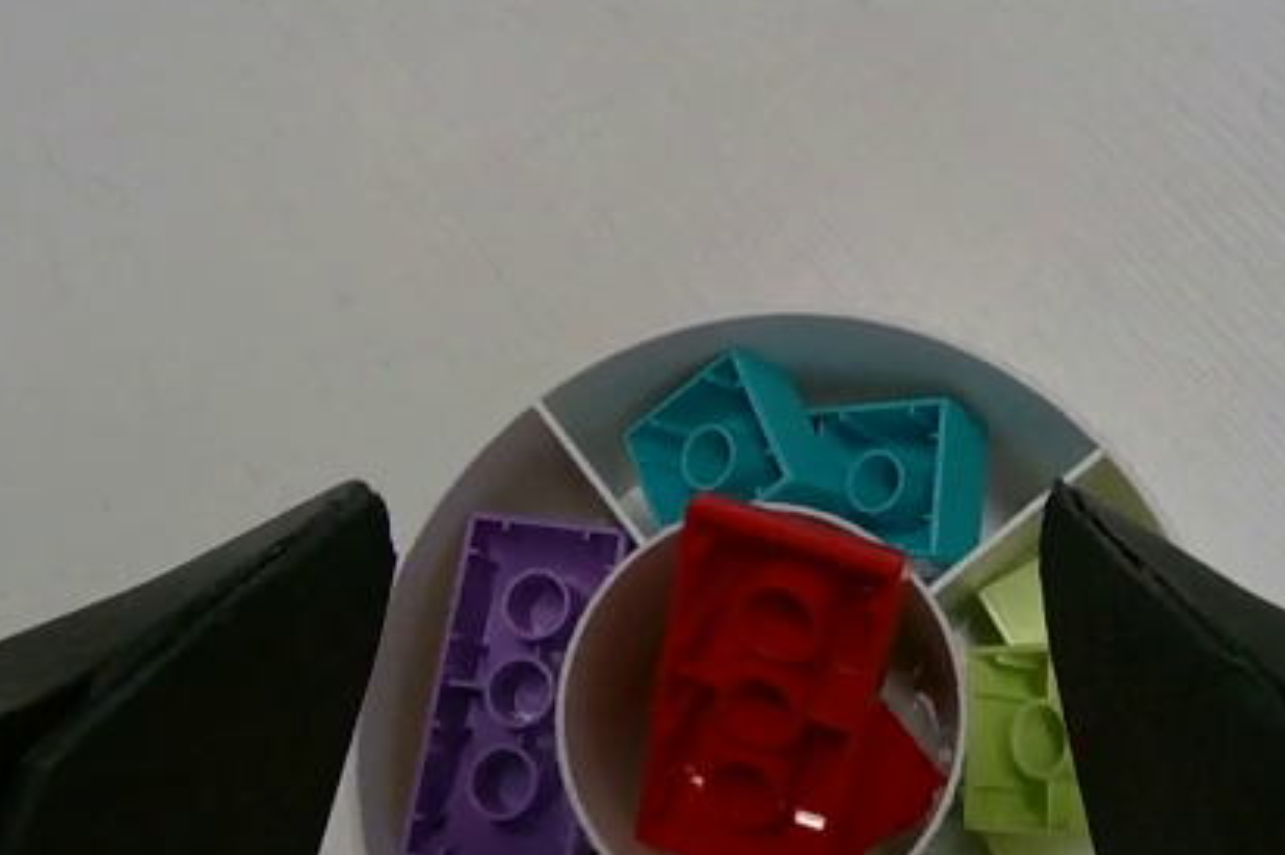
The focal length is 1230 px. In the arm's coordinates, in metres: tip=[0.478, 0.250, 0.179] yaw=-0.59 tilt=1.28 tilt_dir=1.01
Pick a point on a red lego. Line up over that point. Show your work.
Red lego: at (787, 603)
Going straight down, the gripper lands at: (743, 579)
Offset right in the picture: about 0.007 m
Offset up in the picture: about -0.003 m
Picture right, in the arm's axes = (cos(yaw), sin(yaw)) = (cos(-0.59), sin(-0.59)) = (0.831, -0.556)
Picture up, in the arm's axes = (-sin(yaw), cos(yaw)) = (0.556, 0.831)
Move = offset right * picture right + offset up * picture up = 0.007 * (0.831, -0.556) + (-0.003) * (0.556, 0.831) = (0.004, -0.006) m
Goal = tip + move = (0.478, 0.250) + (0.004, -0.006) = (0.482, 0.244) m
Distance to move = sqrt(0.004^2 + (-0.006)^2) = 0.007 m
Lined up before the move (within 0.02 m)? 0.007 < 0.02, so yes
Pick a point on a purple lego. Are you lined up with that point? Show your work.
Purple lego: at (491, 806)
Going straight down, the gripper lands at: (743, 579)
Offset right in the picture: about -0.050 m
Offset up in the picture: about -0.028 m
Picture right, in the arm's axes = (cos(yaw), sin(yaw)) = (cos(-0.59), sin(-0.59)) = (0.831, -0.556)
Picture up, in the arm's axes = (-sin(yaw), cos(yaw)) = (0.556, 0.831)
Move = offset right * picture right + offset up * picture up = -0.050 * (0.831, -0.556) + (-0.028) * (0.556, 0.831) = (-0.057, 0.005) m
Goal = tip + move = (0.478, 0.250) + (-0.057, 0.005) = (0.421, 0.255) m
Distance to move = sqrt((-0.057)^2 + 0.005^2) = 0.057 m
Lined up (within 0.02 m)? 0.057 >= 0.02, so no
